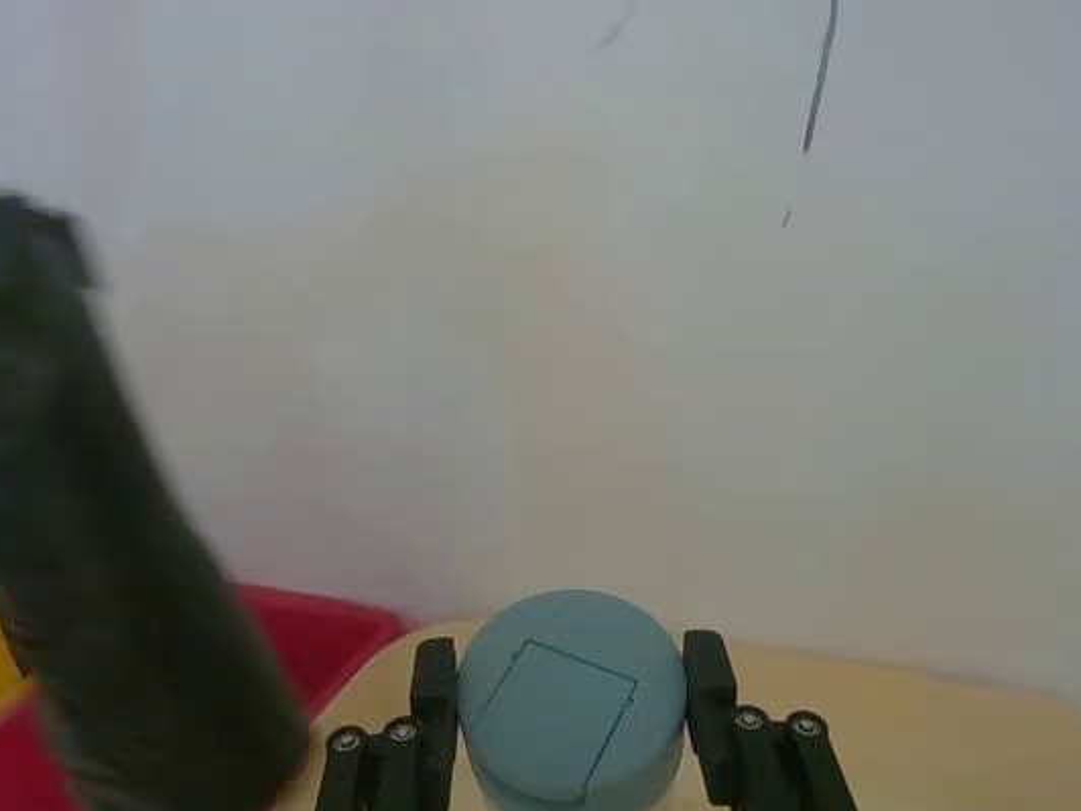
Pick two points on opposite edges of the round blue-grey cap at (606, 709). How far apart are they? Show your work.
True span ≈ 4.5 cm
Endpoints: (460, 709), (685, 709)
Span in the image = 685 - 460 = 225 px
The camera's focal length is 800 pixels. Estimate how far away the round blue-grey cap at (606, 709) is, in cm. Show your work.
Distance from the camera = focal length × true span / span in the image = 800 × 4.5 / 225 = 16.0 cm
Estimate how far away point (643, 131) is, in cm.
30.4
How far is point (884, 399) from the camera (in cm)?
30.9
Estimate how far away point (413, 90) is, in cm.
33.0
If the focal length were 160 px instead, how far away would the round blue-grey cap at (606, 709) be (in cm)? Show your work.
Distance from the camera = focal length × true span / span in the image = 160 × 4.5 / 225 = 3.2 cm
